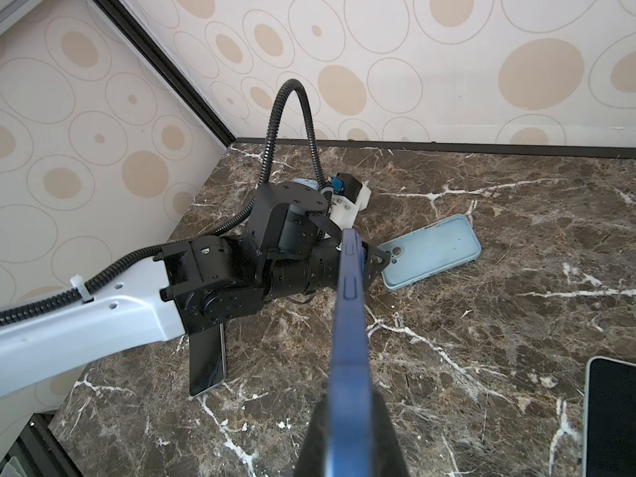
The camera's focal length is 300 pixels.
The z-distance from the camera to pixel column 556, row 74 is 38.0 centimetres.
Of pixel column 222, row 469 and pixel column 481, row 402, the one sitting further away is pixel column 222, row 469.
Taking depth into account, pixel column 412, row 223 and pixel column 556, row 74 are 27.7 centimetres apart.
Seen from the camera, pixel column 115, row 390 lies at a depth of 62.5 centimetres.
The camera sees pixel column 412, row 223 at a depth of 49.1 centimetres.
